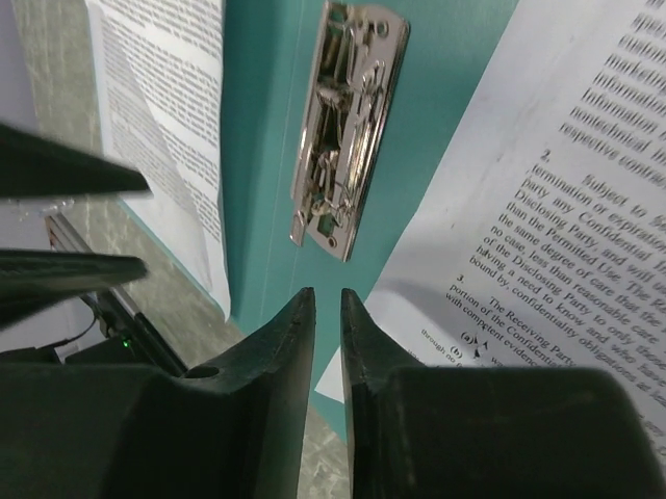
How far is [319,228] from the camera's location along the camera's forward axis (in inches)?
7.44

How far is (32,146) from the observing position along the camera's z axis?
0.383 feet

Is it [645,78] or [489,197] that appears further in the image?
[489,197]

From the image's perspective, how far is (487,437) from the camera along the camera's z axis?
3.0cm

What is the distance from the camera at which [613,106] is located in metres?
0.10

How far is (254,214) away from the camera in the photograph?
225mm

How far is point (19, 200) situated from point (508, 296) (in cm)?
16.3

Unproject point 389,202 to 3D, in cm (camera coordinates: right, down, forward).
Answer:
(1.9, -1.8, 15.9)

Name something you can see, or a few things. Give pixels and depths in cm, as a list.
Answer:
- clip [343, 125]: 16.0 cm

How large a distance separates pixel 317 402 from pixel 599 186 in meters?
0.19

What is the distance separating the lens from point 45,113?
457 mm

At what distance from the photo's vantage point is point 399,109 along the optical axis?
144mm

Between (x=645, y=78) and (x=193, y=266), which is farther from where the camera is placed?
(x=193, y=266)

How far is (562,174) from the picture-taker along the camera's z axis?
11.4 cm

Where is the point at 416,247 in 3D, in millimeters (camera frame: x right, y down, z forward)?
(29, 0, 156)

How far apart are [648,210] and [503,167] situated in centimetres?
3.9

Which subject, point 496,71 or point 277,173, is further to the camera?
point 277,173
